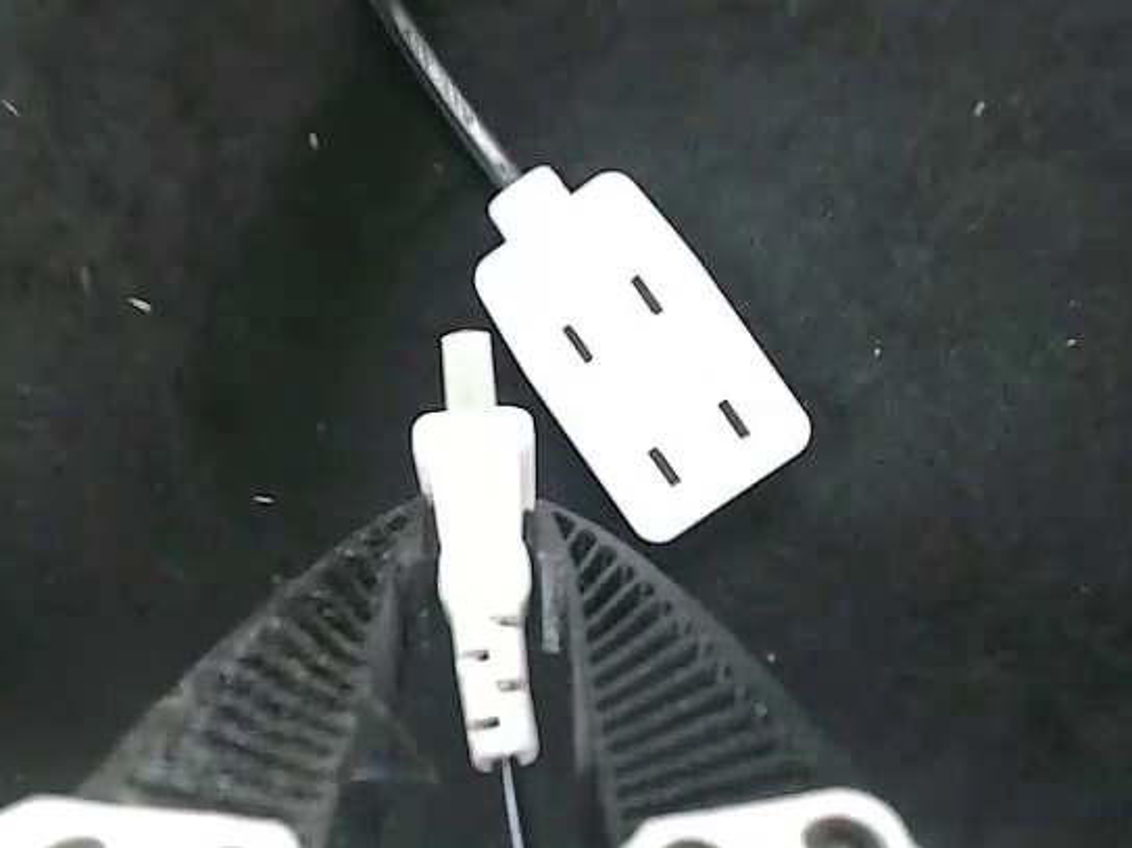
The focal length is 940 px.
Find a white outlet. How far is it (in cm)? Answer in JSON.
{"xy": [645, 355], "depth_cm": 14.4}
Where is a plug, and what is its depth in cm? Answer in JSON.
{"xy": [472, 440], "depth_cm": 12.8}
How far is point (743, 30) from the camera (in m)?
0.151
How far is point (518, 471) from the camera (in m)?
0.128
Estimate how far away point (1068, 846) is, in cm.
15.8
